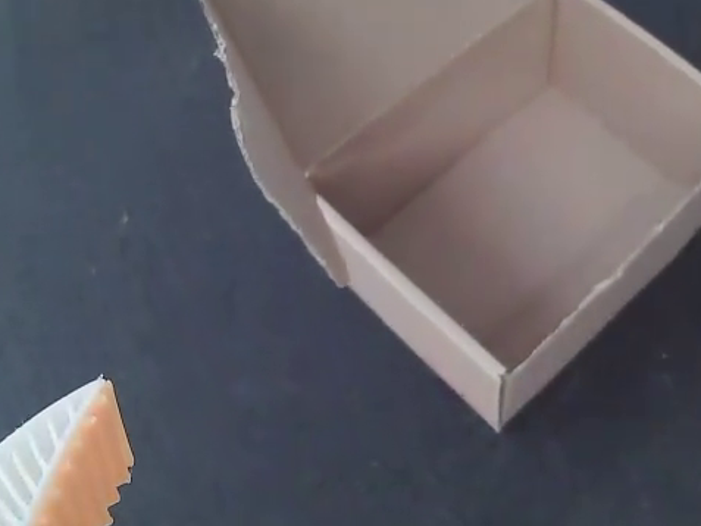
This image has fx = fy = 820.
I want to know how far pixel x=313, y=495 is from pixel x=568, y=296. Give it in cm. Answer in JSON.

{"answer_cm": 16.2}

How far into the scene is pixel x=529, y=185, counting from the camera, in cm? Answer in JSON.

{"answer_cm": 42.9}

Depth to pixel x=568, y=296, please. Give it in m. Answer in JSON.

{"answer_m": 0.399}

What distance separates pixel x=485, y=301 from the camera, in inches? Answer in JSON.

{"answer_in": 15.9}

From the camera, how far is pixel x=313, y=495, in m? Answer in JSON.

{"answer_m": 0.380}

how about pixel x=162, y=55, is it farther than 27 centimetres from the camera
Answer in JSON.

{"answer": true}

